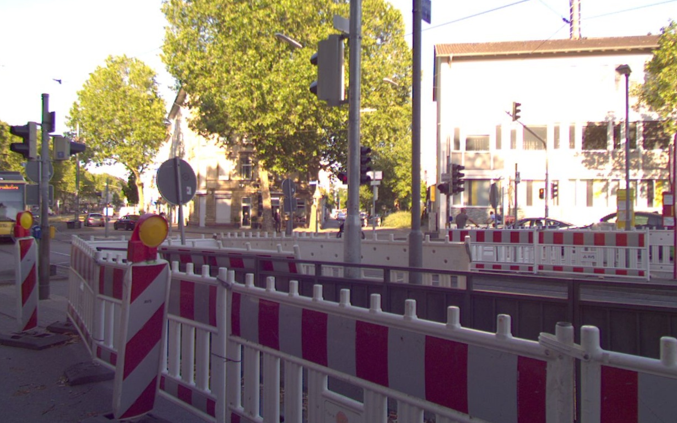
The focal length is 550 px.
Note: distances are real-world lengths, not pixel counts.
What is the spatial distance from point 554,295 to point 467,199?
29114 millimetres

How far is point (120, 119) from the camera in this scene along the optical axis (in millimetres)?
56028

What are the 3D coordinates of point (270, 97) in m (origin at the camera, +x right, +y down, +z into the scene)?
(-4.20, -6.87, 33.67)

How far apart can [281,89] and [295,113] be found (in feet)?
9.50

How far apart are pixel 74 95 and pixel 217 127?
34737 millimetres

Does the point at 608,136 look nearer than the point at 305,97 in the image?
Yes

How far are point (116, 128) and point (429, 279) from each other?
6045 cm

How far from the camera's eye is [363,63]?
501 cm

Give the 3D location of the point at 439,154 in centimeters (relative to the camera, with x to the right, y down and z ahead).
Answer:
(709, -393, 3911)

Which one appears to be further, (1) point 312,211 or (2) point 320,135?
(1) point 312,211

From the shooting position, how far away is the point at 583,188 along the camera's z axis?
37527mm

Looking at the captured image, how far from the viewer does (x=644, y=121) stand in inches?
1438

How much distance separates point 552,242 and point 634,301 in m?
2.68

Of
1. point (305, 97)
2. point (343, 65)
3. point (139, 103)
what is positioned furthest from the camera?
point (139, 103)

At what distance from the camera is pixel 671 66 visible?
26916 millimetres

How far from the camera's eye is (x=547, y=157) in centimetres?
3032

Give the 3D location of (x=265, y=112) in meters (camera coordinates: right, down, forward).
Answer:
(-4.90, -6.38, 36.28)

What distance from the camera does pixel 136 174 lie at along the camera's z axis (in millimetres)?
64698

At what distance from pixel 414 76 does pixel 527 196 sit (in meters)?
35.7

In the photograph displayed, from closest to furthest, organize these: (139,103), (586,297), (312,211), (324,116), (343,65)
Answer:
(343,65), (586,297), (324,116), (312,211), (139,103)

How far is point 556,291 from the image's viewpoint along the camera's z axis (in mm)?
10737

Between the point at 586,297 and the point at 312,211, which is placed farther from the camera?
the point at 312,211

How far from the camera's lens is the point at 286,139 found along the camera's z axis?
41400 mm
